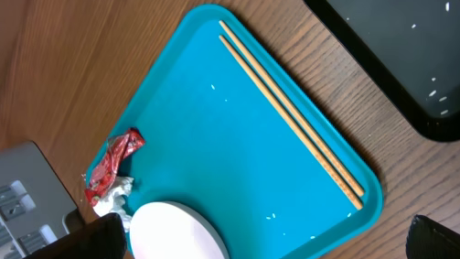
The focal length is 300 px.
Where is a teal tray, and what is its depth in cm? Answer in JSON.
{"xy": [223, 162], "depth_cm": 38.1}
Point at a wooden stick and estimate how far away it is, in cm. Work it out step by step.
Location: (255, 64)
Endpoints: (220, 21), (362, 195)
Size in the image = √((362 − 220)² + (195 − 21)²) = 225 px
Actual size ≈ 24.2 cm
Distance from the camera = focal length × actual size / size in the image = 300 × 24.2 / 225 = 32.3 cm
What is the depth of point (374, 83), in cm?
28.3
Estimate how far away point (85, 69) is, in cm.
46.0
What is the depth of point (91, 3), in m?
0.420
